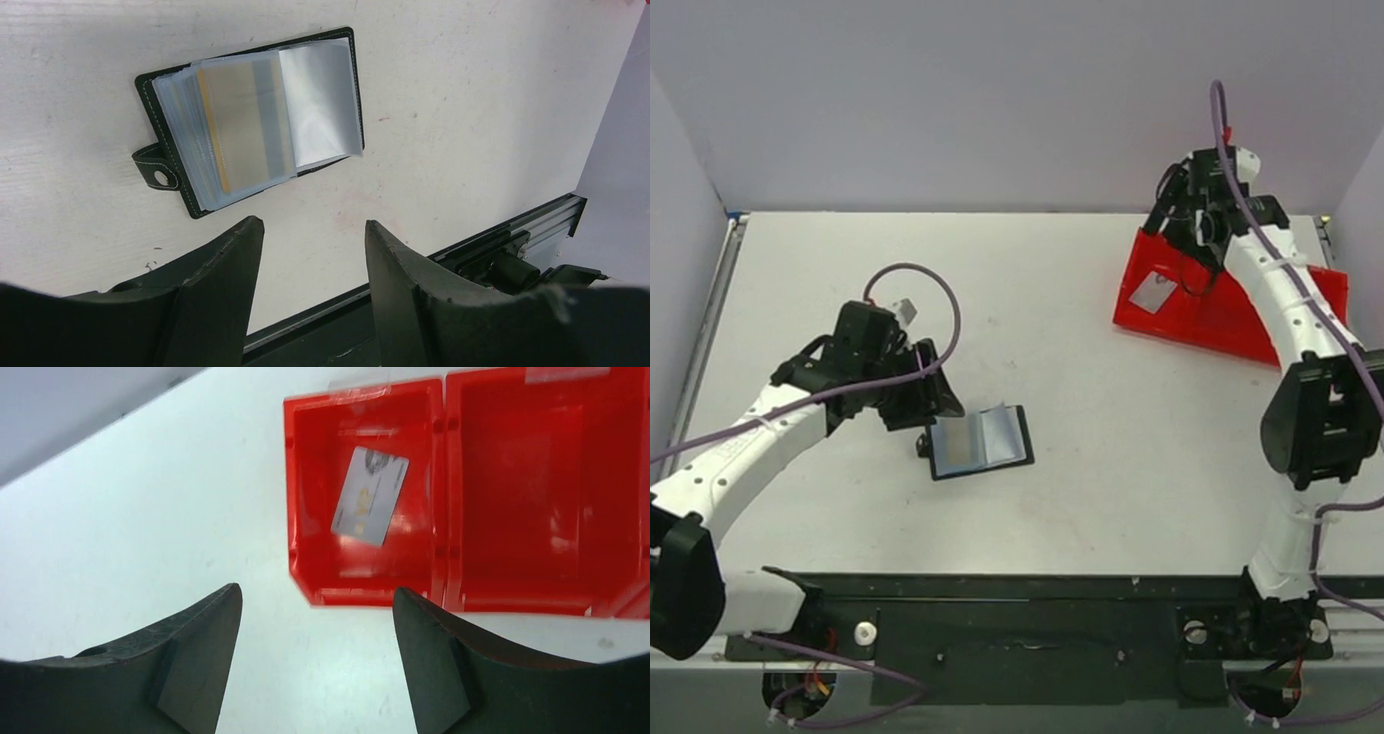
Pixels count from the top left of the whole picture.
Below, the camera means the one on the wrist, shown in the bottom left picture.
<question>Verify: the red tray near (440, 505) has smaller depth from the camera than the silver-grey credit card near (370, 495). (yes/no)</question>
<answer>yes</answer>
<question>Say the depth of the surface at (573, 624).</question>
<answer>28.4 centimeters</answer>
<question>What's the camera's distance to the surface at (640, 470)?</question>
<answer>20.4 centimeters</answer>
<question>i need the depth for the surface at (55, 497)</question>
<answer>44.3 centimeters</answer>
<question>How far apart, point to point, are the red tray near (440, 505) and the surface at (625, 535)?</question>
<answer>12.1 centimeters</answer>
